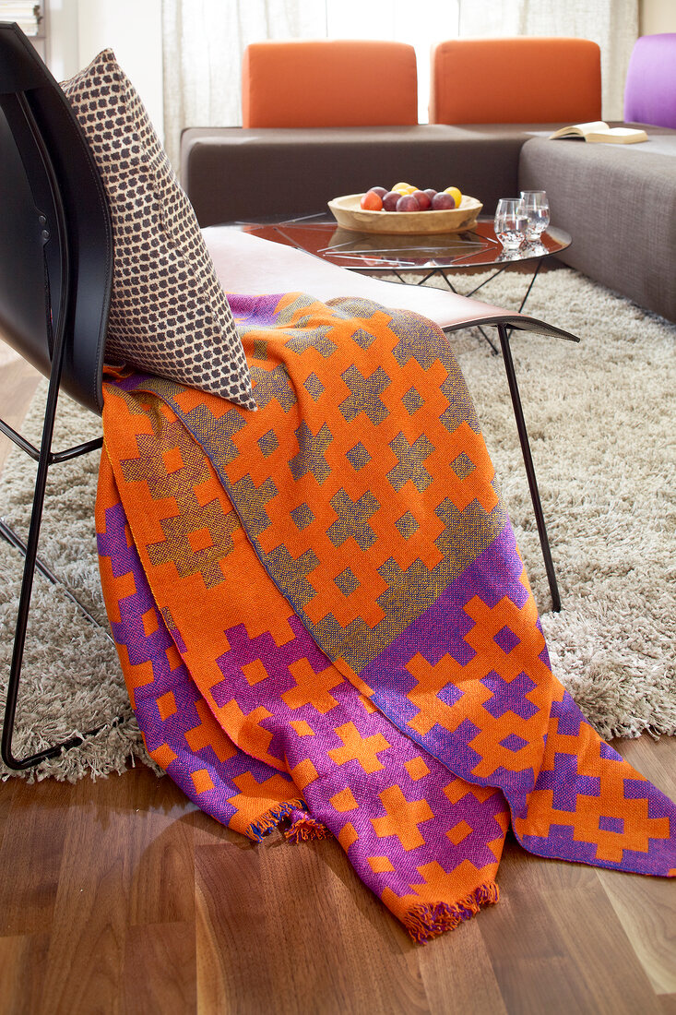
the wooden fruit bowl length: 0.32 meters
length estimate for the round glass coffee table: 0.71 meters
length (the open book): 0.29 meters
